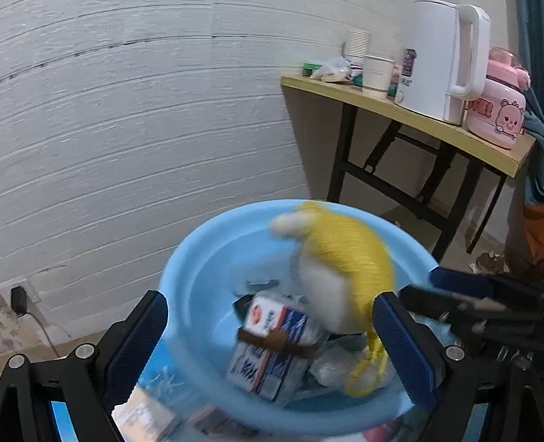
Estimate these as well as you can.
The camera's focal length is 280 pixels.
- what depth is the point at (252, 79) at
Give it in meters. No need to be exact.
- about 0.61 m
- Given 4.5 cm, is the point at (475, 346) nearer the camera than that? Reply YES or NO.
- NO
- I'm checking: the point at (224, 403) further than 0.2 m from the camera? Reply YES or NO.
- NO
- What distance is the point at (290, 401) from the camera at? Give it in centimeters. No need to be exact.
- about 17 cm
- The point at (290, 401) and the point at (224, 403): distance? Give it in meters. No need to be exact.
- about 0.07 m
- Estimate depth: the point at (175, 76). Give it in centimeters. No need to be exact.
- about 51 cm
